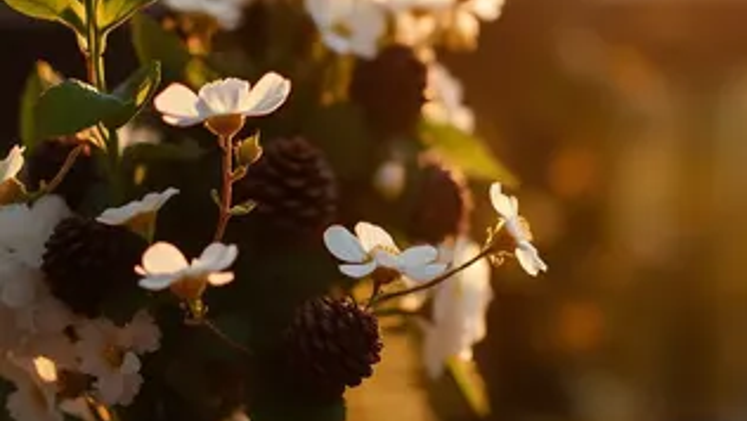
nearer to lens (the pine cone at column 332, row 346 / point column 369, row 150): The pine cone at column 332, row 346
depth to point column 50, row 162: 35.4 in
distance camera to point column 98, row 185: 35.0 in
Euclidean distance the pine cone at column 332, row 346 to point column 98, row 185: 4.7 in
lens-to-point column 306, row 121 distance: 37.4 in
